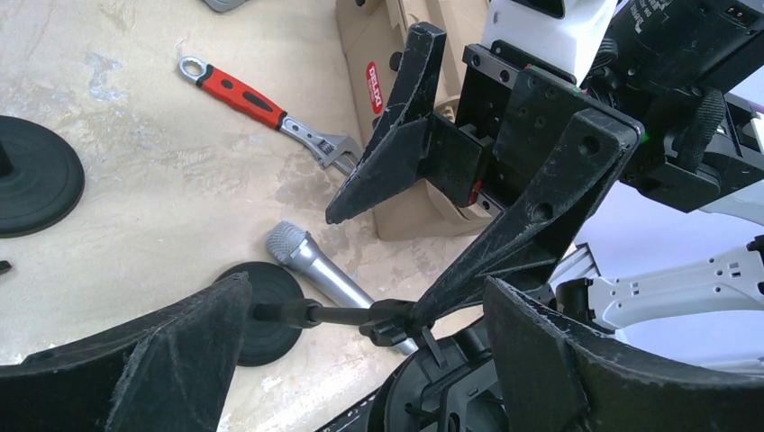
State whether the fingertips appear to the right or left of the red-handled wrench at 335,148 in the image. Right
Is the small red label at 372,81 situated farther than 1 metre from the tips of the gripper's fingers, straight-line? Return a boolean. False
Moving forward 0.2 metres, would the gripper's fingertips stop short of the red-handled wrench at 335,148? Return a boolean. True
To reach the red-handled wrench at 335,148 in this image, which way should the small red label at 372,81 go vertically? Down
